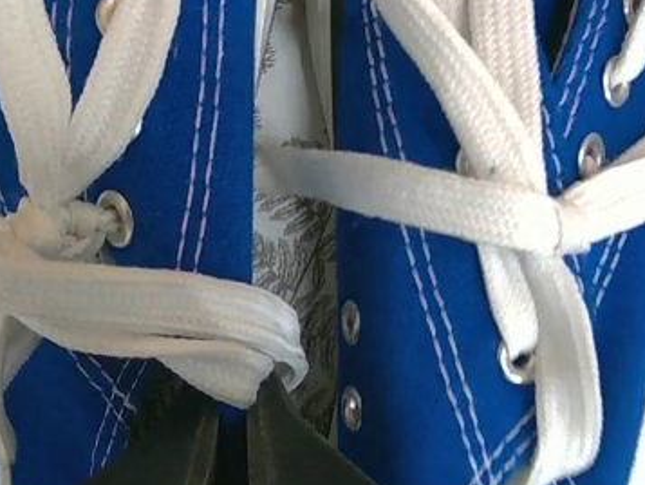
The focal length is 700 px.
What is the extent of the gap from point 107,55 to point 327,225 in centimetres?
7.9

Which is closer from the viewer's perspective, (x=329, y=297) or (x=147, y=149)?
(x=147, y=149)

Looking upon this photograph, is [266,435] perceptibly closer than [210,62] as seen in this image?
Yes

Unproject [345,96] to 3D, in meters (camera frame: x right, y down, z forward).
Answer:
(0.004, -0.029, 0.142)

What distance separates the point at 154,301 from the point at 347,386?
0.155 ft

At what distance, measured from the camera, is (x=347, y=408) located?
13.8 centimetres

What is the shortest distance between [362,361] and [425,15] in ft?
0.202

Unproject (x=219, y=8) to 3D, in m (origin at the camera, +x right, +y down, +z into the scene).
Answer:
(-0.018, -0.040, 0.120)

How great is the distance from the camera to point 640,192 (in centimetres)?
13.1

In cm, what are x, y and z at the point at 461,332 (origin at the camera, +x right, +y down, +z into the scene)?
(2.4, 1.5, 12.3)

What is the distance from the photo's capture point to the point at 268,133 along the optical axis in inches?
6.88

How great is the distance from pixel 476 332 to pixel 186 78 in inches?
2.57

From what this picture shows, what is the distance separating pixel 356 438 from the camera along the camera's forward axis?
134 millimetres

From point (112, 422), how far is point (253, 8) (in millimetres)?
78

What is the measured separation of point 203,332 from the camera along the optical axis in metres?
0.110

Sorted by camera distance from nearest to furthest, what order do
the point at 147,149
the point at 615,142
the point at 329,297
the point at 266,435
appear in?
the point at 266,435 → the point at 147,149 → the point at 615,142 → the point at 329,297

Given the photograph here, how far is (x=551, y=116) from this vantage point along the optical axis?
0.131 meters

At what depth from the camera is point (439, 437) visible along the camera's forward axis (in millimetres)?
122

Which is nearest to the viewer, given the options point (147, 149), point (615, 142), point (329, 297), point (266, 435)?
point (266, 435)

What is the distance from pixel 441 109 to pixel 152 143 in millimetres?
51

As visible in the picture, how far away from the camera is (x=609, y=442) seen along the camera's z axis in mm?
146

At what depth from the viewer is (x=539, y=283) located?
120 millimetres
